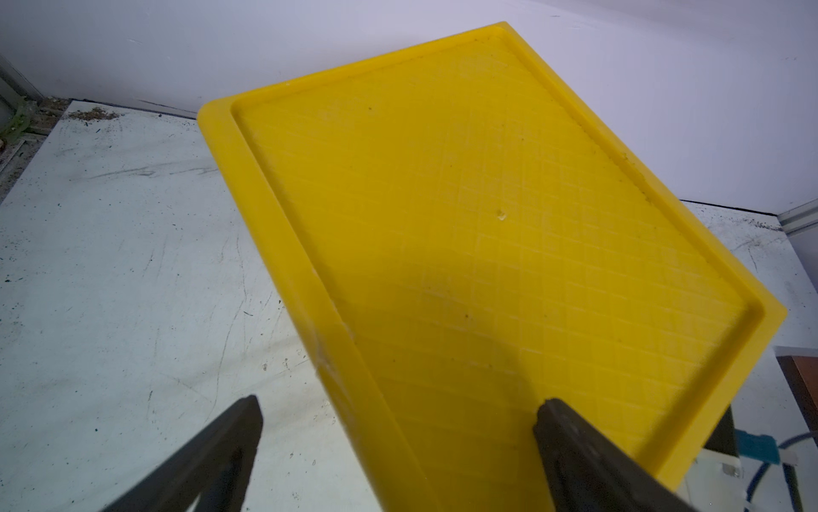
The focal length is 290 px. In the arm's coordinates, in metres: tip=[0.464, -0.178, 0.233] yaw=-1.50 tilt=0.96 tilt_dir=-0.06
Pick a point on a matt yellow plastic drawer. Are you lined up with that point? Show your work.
Matt yellow plastic drawer: at (492, 269)
Where the gripper would land if lowered vertically: (402, 414)
Gap right in the image ~ 0.035 m
Gap up in the image ~ 0.048 m
Image right, in the arm's axes = (cos(yaw), sin(yaw)) = (cos(-1.50), sin(-1.50)) = (0.071, -0.997)
Image up, in the arm's axes = (-sin(yaw), cos(yaw)) = (0.997, 0.071)
Move = gap right * image right + gap up * image up = 0.035 * (0.071, -0.997) + 0.048 * (0.997, 0.071) = (0.050, -0.031) m
Goal = tip + move = (0.464, -0.178) + (0.050, -0.031) = (0.514, -0.209) m
Length of the move = sqrt(0.050**2 + (-0.031)**2) = 0.059 m
Lined up (within 0.02 m)? 0.059 >= 0.02, so no
